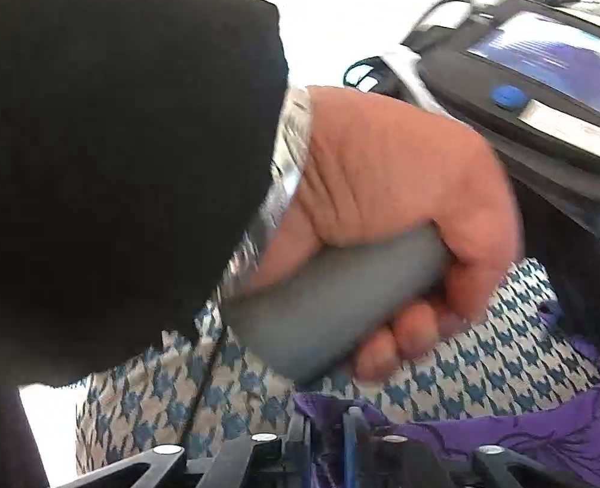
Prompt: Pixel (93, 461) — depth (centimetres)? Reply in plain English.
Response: The estimated depth of pixel (93, 461) from the camera is 17.3 cm.

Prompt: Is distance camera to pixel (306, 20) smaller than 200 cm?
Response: yep

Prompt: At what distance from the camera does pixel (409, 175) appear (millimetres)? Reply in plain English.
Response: The camera sees pixel (409, 175) at a depth of 115 mm.

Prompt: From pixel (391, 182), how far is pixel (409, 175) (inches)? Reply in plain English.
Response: Pixel (409, 175) lies at a distance from pixel (391, 182) of about 0.2 in.

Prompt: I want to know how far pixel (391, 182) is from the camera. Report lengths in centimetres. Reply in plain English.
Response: Pixel (391, 182) appears at a camera distance of 11.5 cm.

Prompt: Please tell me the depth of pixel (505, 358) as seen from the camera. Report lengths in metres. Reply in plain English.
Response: Relative to the camera, pixel (505, 358) sits at a depth of 0.238 m.

